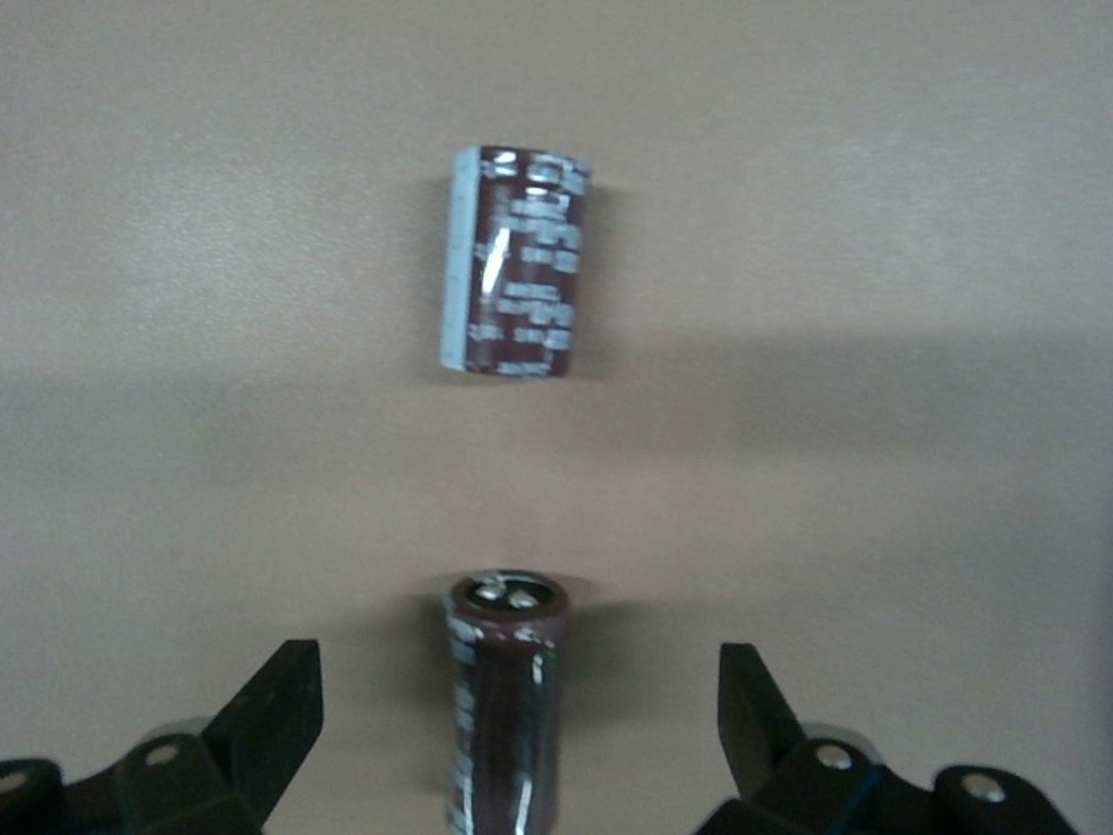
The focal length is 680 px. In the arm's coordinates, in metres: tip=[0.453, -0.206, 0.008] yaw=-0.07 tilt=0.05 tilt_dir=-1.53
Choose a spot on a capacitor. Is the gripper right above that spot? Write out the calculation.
Capacitor: pixel (508, 616)
Going straight down, the gripper lands at: (519, 679)
Gap right in the image ≈ -0.002 m
Gap up in the image ≈ 0.018 m
Image right, in the arm's axes = (cos(yaw), sin(yaw)) = (cos(-0.07), sin(-0.07)) = (0.998, -0.070)
Image up, in the arm's axes = (-sin(yaw), cos(yaw)) = (0.070, 0.998)
Move = gap right × image right + gap up × image up = -0.002 × (0.998, -0.070) + 0.018 × (0.070, 0.998) = (-0.001, 0.018) m
Goal = tip + move = (0.453, -0.206) + (-0.001, 0.018) = (0.452, -0.188) m
Distance to move = √((-0.001)² + 0.018²) = 0.018 m
Lined up (within 0.02 m)? 0.018 < 0.02, so yes
